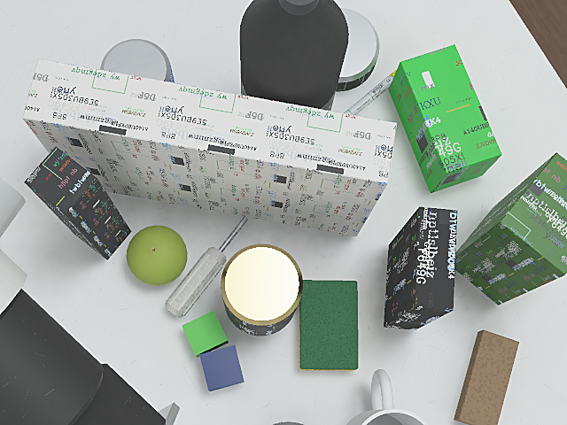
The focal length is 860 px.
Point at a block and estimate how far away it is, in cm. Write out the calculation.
Location: (221, 368)
Edges: (217, 350), (226, 386)
Size in pixels = √((226 − 217)² + (386 − 350)²) = 37 px
Real size ≈ 3.5 cm
Distance from the camera = focal length × real size ÷ size in pixels = 860 × 3.5 ÷ 37 = 81.4 cm
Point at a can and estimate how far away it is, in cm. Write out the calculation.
Location: (261, 289)
Edges: (221, 289), (302, 289)
Size in pixels = 302 − 221 = 81 px
Real size ≈ 7.3 cm
Distance from the camera = focal length × real size ÷ size in pixels = 860 × 7.3 ÷ 81 = 77.5 cm
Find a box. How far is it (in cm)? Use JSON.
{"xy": [79, 202], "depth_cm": 68.5}
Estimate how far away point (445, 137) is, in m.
0.837
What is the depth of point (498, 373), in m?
0.840
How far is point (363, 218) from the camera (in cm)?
80.9
